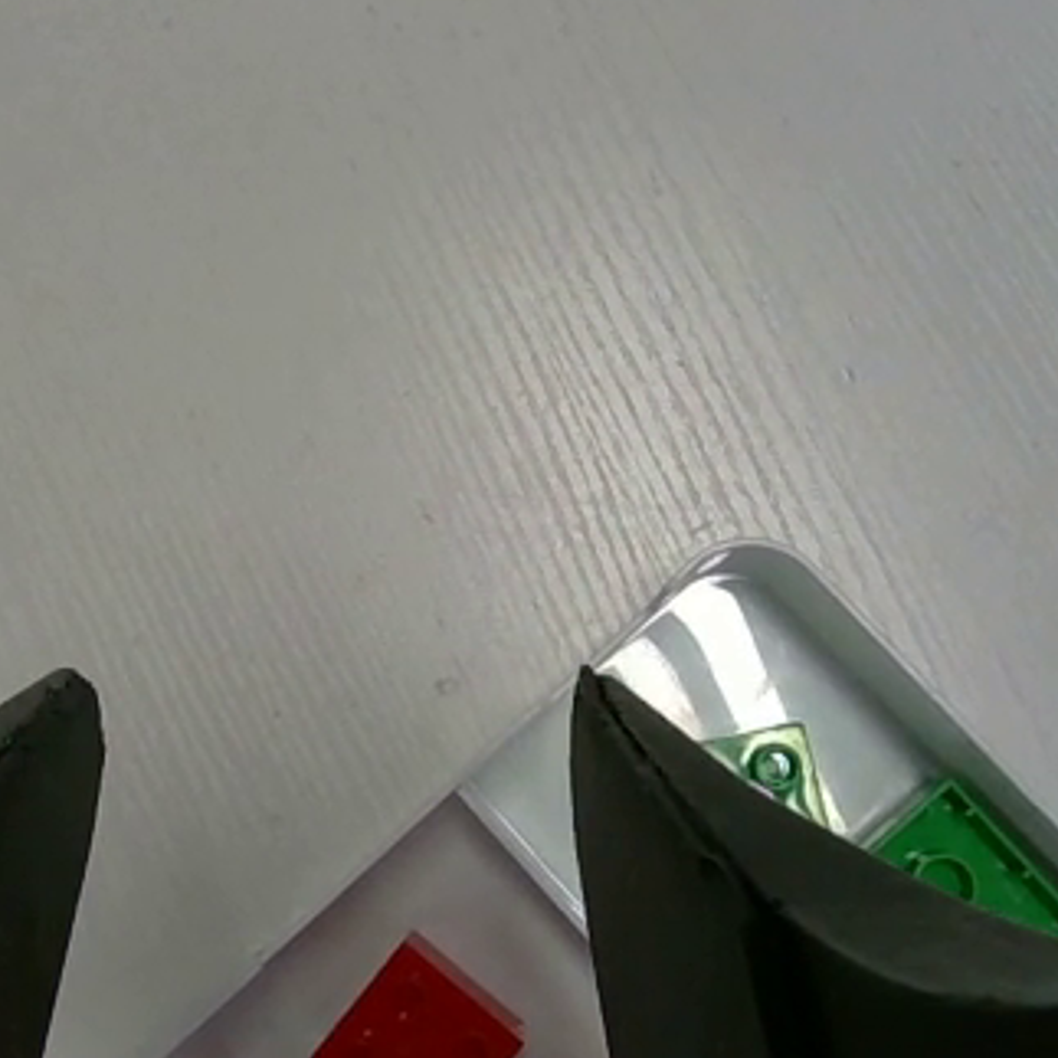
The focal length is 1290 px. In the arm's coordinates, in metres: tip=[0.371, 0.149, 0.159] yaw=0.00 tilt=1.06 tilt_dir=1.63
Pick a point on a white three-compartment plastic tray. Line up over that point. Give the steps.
White three-compartment plastic tray: at (748, 578)
Spot straight below the gripper: (425, 745)
Offset right in the image ≈ 0.071 m
Offset up in the image ≈ 0.037 m
Image right, in the arm's axes = (cos(yaw), sin(yaw)) = (cos(0.00), sin(0.00)) = (1.000, 0.000)
Image up, in the arm's axes = (-sin(yaw), cos(yaw)) = (0.000, 1.000)
Move = offset right × image right + offset up × image up = 0.071 × (1.000, 0.000) + 0.037 × (0.000, 1.000) = (0.071, 0.037) m
Goal = tip + move = (0.371, 0.149) + (0.071, 0.037) = (0.442, 0.186) m
Distance to move = √(0.071² + 0.037²) = 0.080 m
Lined up before moving (within 0.02 m)? 0.080 ≥ 0.02, so no
